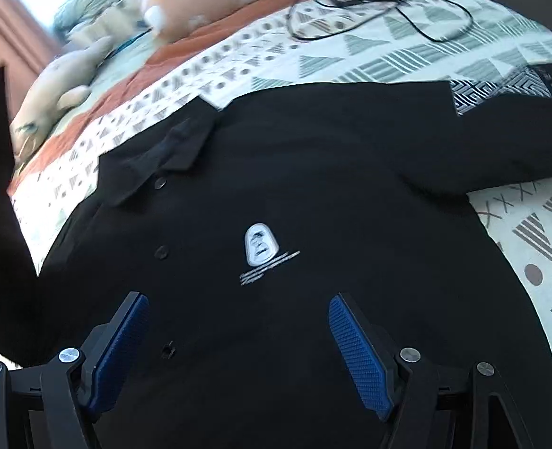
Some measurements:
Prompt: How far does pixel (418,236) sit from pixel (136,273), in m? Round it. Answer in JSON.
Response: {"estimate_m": 0.22}

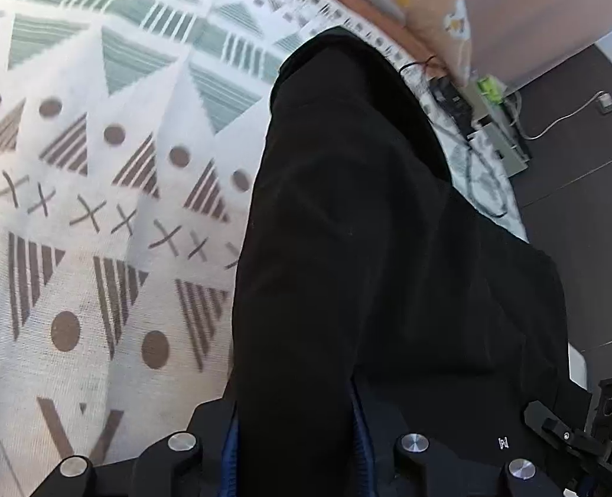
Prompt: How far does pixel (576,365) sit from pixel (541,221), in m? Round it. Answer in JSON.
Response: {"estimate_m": 1.09}

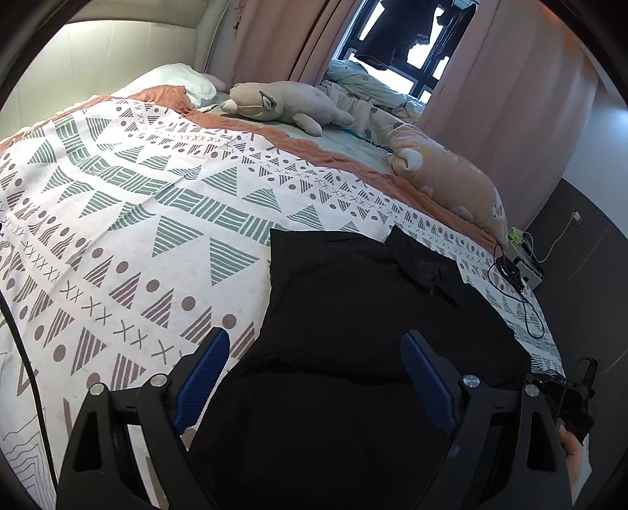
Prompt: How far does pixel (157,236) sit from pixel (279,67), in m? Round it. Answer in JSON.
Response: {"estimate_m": 1.28}

